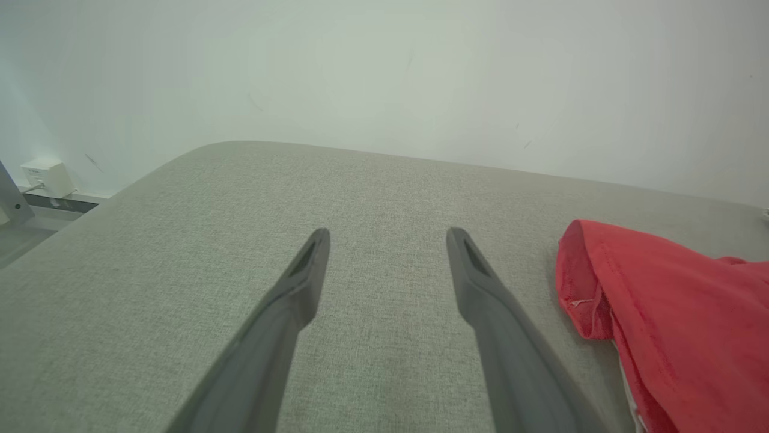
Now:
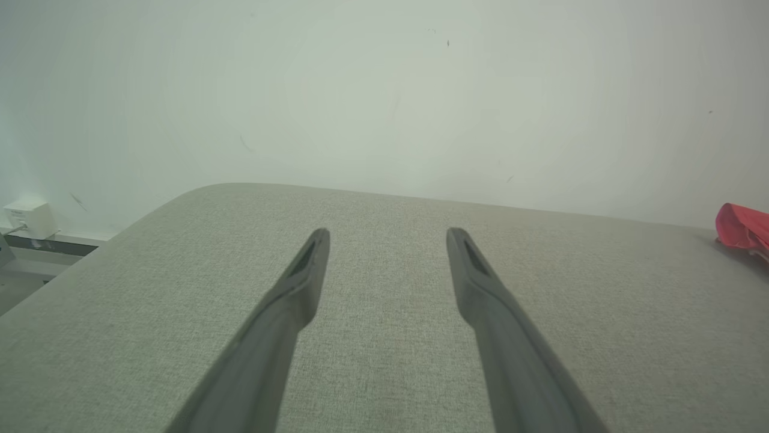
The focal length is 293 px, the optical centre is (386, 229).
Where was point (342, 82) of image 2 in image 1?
[354, 34]
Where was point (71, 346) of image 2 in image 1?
[76, 288]
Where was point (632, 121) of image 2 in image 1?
[666, 84]
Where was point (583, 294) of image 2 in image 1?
hidden
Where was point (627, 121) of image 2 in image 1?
[661, 84]
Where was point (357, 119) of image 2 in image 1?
[369, 76]
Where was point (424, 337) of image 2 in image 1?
[429, 291]
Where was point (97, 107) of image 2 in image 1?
[104, 63]
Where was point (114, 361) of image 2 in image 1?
[117, 303]
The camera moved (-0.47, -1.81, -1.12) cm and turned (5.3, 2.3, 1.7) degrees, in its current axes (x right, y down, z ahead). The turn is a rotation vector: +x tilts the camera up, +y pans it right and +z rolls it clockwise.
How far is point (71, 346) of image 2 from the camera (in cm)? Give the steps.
Match in image 1: (76, 288)
Lens distortion: too large to triangulate
Depth ≈ 20.8 cm
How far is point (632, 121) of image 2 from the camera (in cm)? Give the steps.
Match in image 1: (666, 84)
Lens distortion: too large to triangulate
Depth ≈ 59.4 cm
